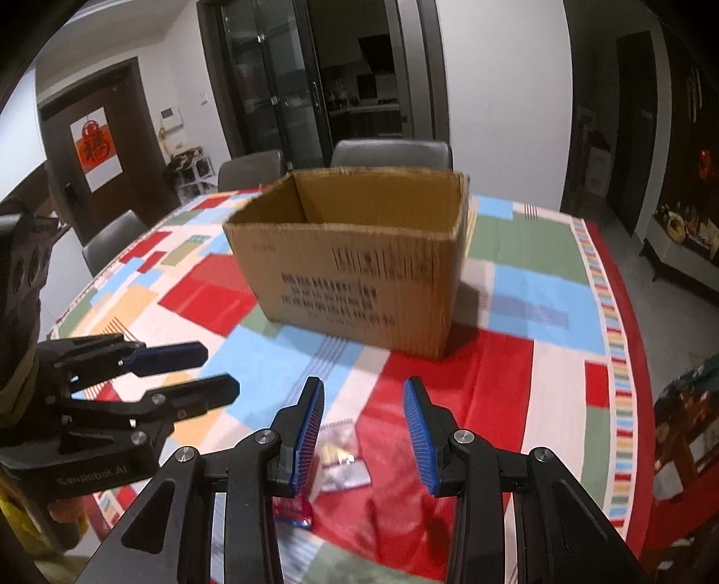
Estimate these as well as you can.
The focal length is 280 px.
distance from camera to the point at (263, 151)?
A: 1083 millimeters
B: 679 millimeters
C: 1725 millimeters
D: 426 millimeters
Answer: C
Of the point at (249, 394) and the point at (168, 206), which has the smaller depth?
A: the point at (249, 394)
B: the point at (168, 206)
Answer: A
Which one is closer to the lens, the point at (145, 452) or the point at (314, 332), in this image?
A: the point at (145, 452)
B: the point at (314, 332)
Answer: A
